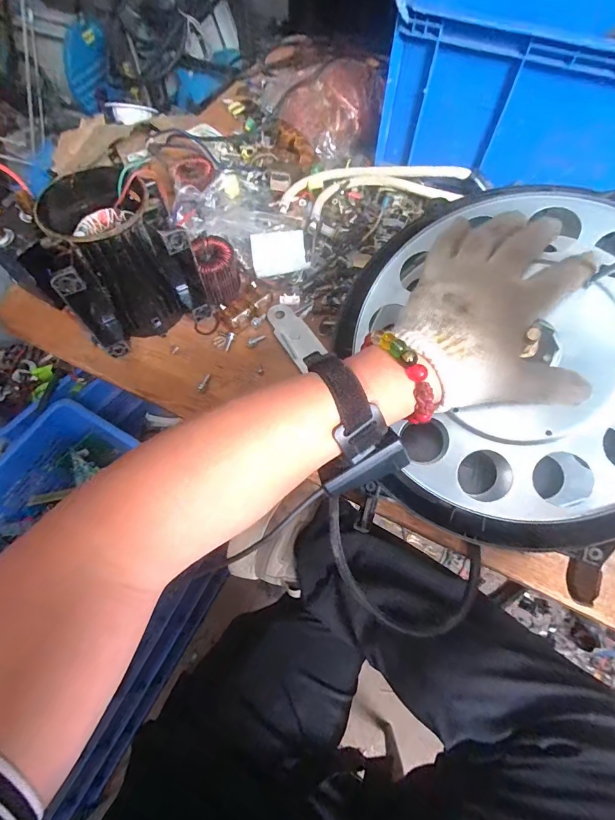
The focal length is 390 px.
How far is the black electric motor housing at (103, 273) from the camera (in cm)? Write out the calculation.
Edge pixels: (50, 184), (169, 330)
Real span ≈ 19.7 cm
Span in the image = √((169 − 50)² + (330 − 184)²) = 188 px
Depth = focal length × real span ÷ span in the image = 390 × 19.7 ÷ 188 = 40.9 cm
